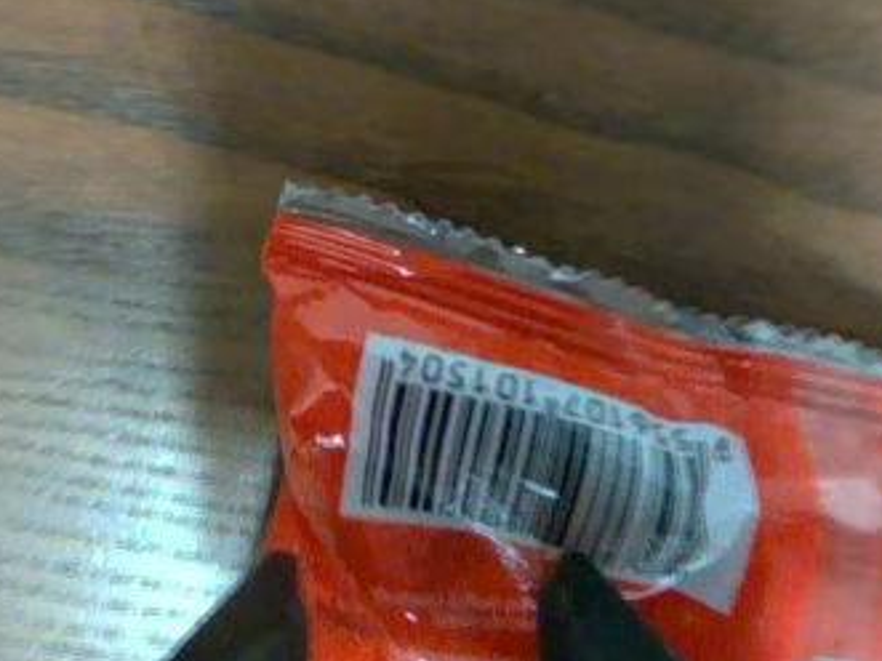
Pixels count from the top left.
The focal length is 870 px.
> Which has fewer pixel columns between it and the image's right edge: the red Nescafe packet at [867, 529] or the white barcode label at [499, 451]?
The red Nescafe packet.
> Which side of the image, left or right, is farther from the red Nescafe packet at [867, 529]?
Left.
